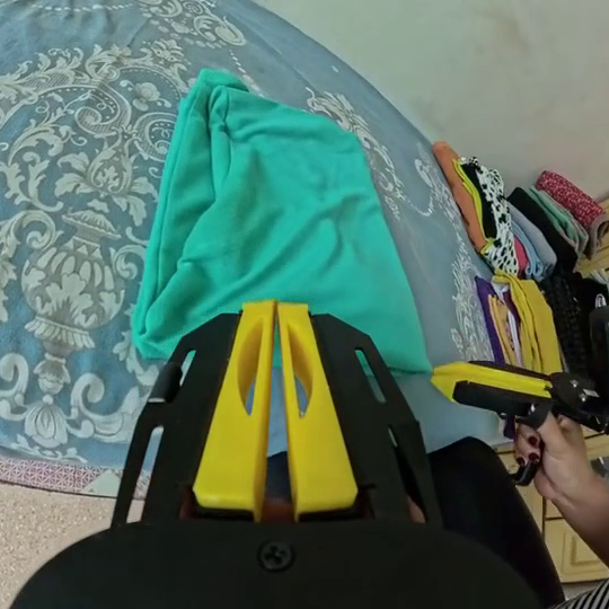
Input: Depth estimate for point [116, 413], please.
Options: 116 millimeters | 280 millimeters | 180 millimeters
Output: 180 millimeters
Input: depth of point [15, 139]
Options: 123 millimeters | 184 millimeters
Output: 184 millimeters
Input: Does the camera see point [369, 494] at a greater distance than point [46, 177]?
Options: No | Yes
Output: No
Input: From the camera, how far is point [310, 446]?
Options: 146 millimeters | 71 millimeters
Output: 71 millimeters
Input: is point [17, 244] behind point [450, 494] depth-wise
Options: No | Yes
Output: No
